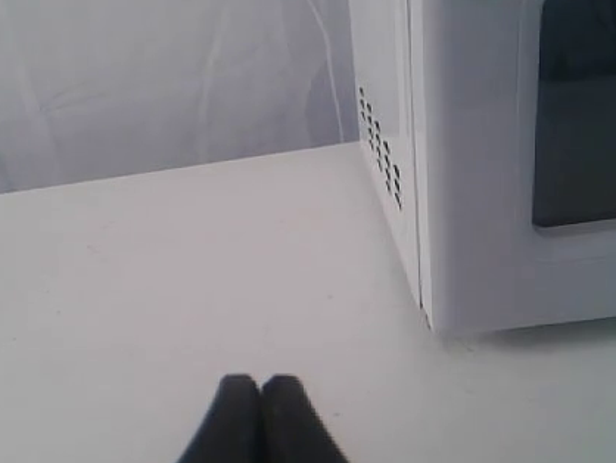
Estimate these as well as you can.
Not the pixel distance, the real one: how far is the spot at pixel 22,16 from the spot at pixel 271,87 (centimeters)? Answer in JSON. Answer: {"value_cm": 21.4}
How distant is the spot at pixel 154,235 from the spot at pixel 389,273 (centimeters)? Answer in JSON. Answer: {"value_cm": 18.0}
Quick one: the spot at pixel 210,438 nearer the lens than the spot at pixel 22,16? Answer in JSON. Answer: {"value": true}
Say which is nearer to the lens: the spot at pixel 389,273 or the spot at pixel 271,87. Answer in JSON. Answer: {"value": "spot at pixel 389,273"}
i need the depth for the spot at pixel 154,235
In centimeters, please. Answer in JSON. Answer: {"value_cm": 52.3}
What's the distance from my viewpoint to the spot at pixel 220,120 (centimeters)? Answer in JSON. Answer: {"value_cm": 64.9}
